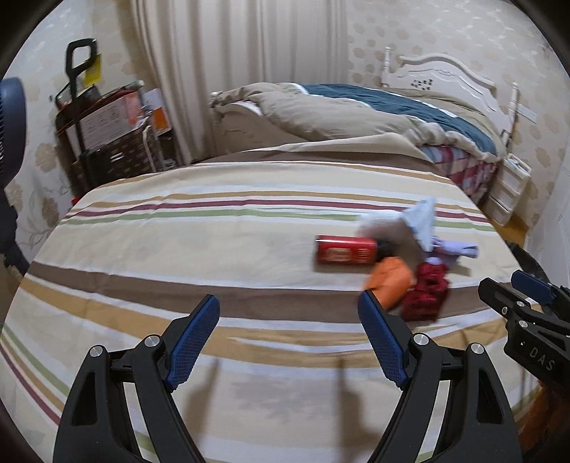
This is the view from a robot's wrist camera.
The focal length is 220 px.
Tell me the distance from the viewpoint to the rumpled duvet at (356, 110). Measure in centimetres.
The camera is 47.0 cm from the rumpled duvet at (356, 110).
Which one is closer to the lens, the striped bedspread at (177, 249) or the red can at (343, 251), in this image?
The red can is closer to the camera.
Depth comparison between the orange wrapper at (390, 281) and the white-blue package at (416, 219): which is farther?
That's the white-blue package.
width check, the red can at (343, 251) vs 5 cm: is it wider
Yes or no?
no
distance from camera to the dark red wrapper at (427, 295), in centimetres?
Around 14.0 cm.
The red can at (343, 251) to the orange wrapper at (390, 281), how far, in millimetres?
They're about 46 mm apart.
